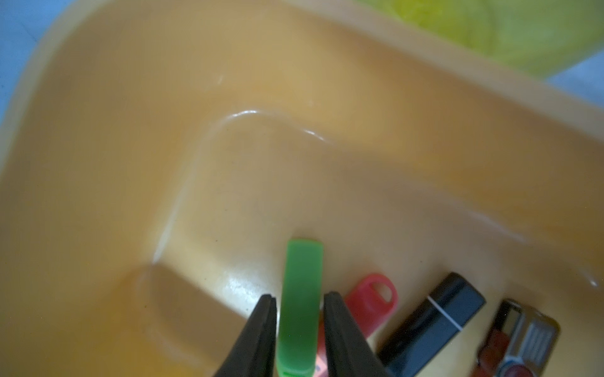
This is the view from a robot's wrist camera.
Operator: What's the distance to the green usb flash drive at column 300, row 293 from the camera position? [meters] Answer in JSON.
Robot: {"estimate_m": 0.093}
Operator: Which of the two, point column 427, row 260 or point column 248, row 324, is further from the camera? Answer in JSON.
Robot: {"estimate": "point column 427, row 260"}
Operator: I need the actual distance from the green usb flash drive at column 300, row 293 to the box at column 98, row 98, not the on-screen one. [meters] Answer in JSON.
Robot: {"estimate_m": 0.104}
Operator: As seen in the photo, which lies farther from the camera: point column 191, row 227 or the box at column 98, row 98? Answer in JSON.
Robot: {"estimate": "point column 191, row 227"}
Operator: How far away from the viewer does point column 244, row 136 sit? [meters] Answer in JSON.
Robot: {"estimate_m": 0.115}
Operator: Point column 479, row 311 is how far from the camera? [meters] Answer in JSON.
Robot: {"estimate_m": 0.102}
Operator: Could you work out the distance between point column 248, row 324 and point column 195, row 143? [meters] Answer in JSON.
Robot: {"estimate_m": 0.087}
